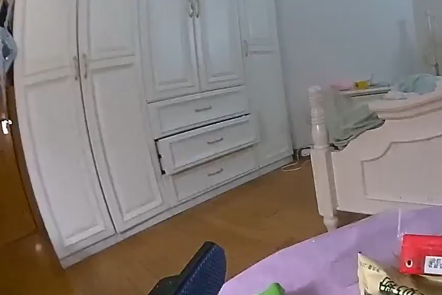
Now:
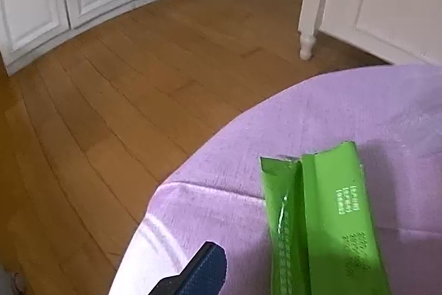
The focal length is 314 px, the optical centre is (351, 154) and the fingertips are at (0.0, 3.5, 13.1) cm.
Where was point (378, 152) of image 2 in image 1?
[311, 290]
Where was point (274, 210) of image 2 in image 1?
out of view
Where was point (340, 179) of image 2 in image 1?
out of view
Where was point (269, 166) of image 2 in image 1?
out of view
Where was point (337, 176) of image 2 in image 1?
out of view
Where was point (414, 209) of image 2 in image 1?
out of view
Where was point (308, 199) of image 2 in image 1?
out of view
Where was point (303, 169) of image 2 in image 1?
out of view
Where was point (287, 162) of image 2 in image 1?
out of view
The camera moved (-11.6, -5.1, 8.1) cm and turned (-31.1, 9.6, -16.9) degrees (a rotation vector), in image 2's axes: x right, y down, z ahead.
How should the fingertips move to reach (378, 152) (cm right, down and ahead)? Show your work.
Match in image 1: (311, 290)
Lens distortion: significant, but it mostly cancels in the depth
Corrected for the turn = (311, 290) rotated by (31.1, -9.6, 16.9) degrees = (247, 91)
Disparity in x = 247 - 378 = -131 px
Pixels from centre = 247 - 351 = -104 px
Depth = (focal length * move right - pixels from centre * move ahead) / disparity = (314 * (-11.6) - (-104) * 8.1) / (-131) = (-3642.4 - (-842.4)) / (-131) = -2800 / (-131) = 21.4 cm
Right of the camera = (x - centre x) * depth / focal length = (378 - 351) * 21.4 / 314 = 1.8 cm
Down from the camera = (y - centre y) * depth / focal length = (152 - 154) * 21.4 / 314 = -0.1 cm
Offset = (right, down, depth) - fingertips = (1.8, -0.1, 21.4) - (0.0, 3.5, 13.1) = (1.8, -3.6, 8.3) cm
Between the fingers? no
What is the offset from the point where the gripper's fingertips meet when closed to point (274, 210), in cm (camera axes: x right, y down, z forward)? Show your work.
Match in image 1: out of view, so can't triangulate
Estimated depth ~ 14.3 cm
Right of the camera = (x - centre x) * depth / focal length = (274 - 351) * 14.3 / 314 = -3.5 cm
Down from the camera = (y - centre y) * depth / focal length = (210 - 154) * 14.3 / 314 = 2.6 cm
Offset = (right, down, depth) - fingertips = (-3.5, 2.6, 14.3) - (0.0, 3.5, 13.1) = (-3.5, -0.9, 1.2) cm
Between the fingers? maybe
